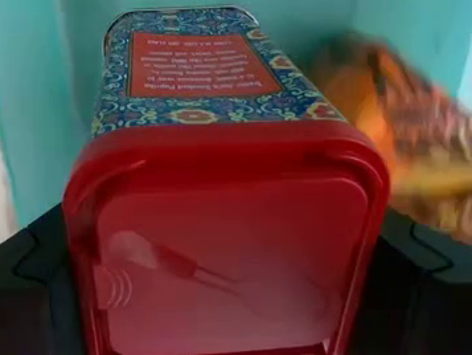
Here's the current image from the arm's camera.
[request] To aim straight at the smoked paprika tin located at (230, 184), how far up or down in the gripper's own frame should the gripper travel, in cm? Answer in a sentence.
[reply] The smoked paprika tin located at (230, 184) is 2.6 cm up.
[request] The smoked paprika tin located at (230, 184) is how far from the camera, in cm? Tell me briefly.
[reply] 6.1 cm or so.
